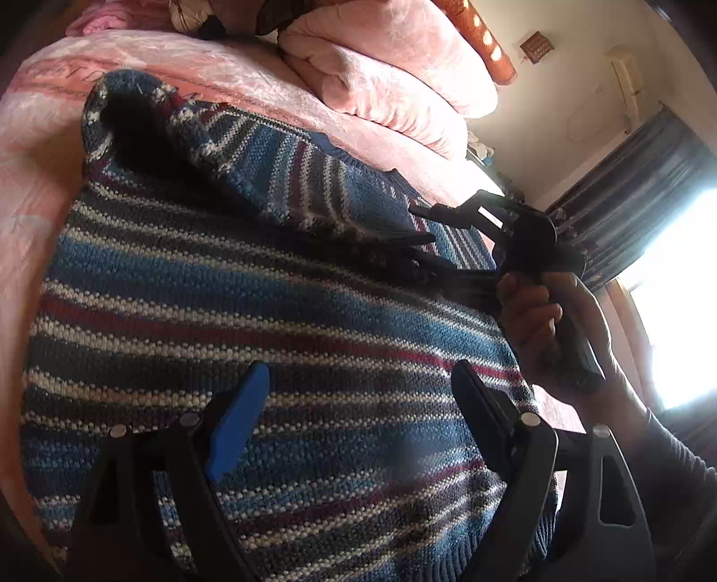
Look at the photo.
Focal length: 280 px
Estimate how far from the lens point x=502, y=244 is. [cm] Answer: Around 22.6 centimeters
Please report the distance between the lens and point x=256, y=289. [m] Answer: Around 0.164 meters
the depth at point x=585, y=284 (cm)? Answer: Around 183.6 centimeters
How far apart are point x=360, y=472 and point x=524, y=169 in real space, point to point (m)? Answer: Around 2.803 meters
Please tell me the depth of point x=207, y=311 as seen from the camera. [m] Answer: Around 0.136 meters
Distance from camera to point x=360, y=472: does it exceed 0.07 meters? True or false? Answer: True
